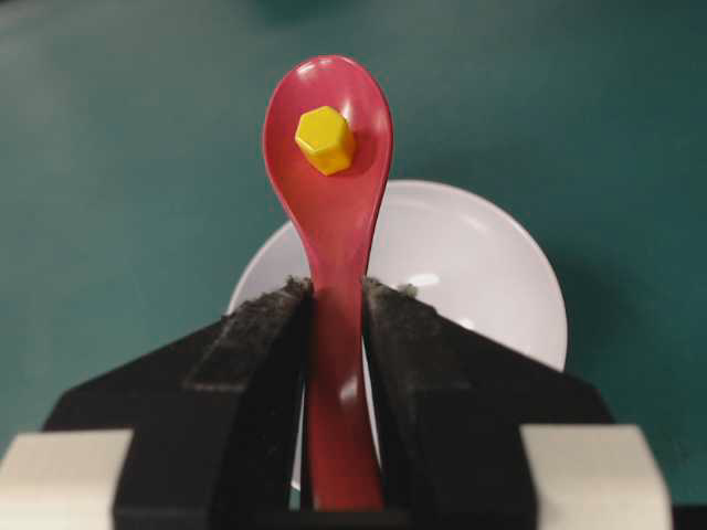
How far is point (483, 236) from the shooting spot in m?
0.35

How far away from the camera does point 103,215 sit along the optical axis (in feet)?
1.57

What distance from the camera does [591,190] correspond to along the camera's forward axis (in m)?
0.40

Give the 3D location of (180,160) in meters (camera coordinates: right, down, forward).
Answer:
(-0.114, -0.078, 0.487)

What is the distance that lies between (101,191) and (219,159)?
0.281 ft

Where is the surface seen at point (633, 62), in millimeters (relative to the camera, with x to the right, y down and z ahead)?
(173, -130, 437)

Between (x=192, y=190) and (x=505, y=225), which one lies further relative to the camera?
(x=192, y=190)

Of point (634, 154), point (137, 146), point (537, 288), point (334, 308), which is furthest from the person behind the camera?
point (137, 146)

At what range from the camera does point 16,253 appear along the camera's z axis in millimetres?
480

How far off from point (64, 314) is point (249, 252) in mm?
123

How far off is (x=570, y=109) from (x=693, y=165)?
3.06 inches

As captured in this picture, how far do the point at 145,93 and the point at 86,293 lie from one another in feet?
0.54

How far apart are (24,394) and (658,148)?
1.294ft

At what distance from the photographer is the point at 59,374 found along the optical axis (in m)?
0.43

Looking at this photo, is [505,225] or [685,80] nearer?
[505,225]

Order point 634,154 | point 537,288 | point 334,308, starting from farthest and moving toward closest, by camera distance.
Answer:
point 634,154
point 537,288
point 334,308

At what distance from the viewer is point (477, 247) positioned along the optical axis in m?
0.35

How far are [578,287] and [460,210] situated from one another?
0.268 feet

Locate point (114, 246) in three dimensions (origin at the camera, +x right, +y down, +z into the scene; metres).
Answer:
(-0.152, -0.018, 0.465)

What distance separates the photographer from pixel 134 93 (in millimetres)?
531

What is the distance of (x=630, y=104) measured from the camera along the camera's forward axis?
1.390 feet

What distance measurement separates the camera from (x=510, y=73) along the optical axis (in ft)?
1.50

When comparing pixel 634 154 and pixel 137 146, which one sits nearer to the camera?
pixel 634 154
